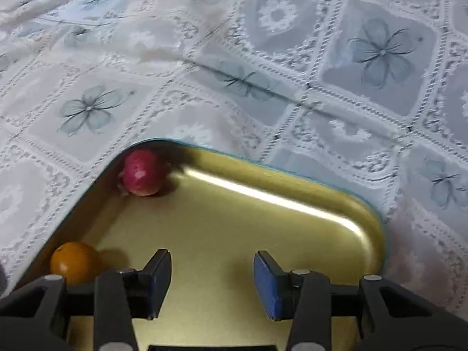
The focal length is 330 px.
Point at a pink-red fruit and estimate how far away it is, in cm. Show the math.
Position in the image: (143, 178)
Endpoints: (137, 195), (151, 151)
Size in pixels = √((151 - 137)² + (195 - 151)²) = 46 px
Real size ≈ 3.5 cm
Depth = focal length · real size / size in pixels = 330 · 3.5 / 46 = 25.1 cm
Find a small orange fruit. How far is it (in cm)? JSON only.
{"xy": [74, 263], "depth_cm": 20.0}
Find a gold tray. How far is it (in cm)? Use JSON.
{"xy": [250, 223], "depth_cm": 23.7}
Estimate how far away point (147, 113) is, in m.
0.319
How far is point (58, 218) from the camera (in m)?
0.254
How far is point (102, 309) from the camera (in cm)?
7.1
